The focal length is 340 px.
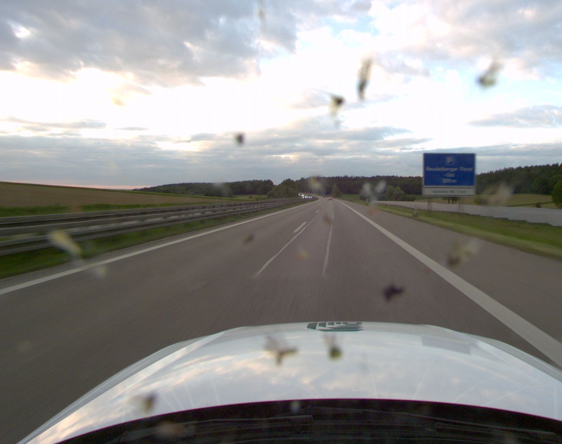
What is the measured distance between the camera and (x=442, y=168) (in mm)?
23707

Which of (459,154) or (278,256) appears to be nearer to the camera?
(278,256)

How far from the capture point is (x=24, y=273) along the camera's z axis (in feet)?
26.6

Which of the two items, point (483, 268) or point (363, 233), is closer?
point (483, 268)

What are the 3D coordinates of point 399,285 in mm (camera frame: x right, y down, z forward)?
(2014, 1044, 5515)

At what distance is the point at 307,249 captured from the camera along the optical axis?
9818mm

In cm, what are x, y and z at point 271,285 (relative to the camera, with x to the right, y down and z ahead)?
(-11, 106, 600)

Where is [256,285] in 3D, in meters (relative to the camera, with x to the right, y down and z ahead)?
(-0.37, 1.06, 6.00)

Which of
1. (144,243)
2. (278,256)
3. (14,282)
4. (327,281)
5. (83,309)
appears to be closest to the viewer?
(83,309)

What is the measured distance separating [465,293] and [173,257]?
712cm

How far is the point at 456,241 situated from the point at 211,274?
302 inches

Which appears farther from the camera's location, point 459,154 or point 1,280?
point 459,154

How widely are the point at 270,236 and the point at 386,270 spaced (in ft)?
23.9

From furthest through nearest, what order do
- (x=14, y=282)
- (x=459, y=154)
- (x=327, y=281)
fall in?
1. (x=459, y=154)
2. (x=14, y=282)
3. (x=327, y=281)

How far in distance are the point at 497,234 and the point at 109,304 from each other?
12.0 meters

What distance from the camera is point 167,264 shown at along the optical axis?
840 cm

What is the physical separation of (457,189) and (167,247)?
21.1 meters

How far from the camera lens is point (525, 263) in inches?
262

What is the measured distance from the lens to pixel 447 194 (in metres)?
23.8

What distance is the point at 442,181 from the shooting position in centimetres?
2375

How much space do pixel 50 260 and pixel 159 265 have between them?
2.71 m

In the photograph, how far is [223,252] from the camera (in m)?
9.74

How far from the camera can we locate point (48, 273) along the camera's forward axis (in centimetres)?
806
